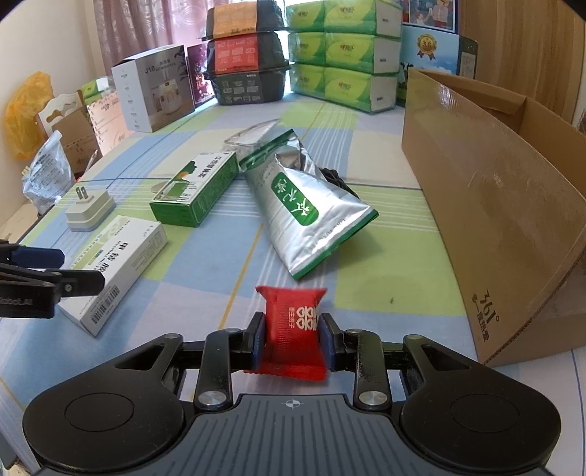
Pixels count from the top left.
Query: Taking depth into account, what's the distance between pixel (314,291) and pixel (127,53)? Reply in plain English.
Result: That's roughly 2016 mm.
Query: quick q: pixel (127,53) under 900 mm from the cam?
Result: No.
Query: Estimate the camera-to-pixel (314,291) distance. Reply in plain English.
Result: It's 146 mm away.
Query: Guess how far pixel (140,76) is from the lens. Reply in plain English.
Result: The camera is 409 mm from pixel (140,76).
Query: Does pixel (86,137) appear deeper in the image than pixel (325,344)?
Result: Yes.
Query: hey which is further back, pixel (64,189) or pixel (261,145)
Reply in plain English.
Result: Pixel (64,189), I'd say.
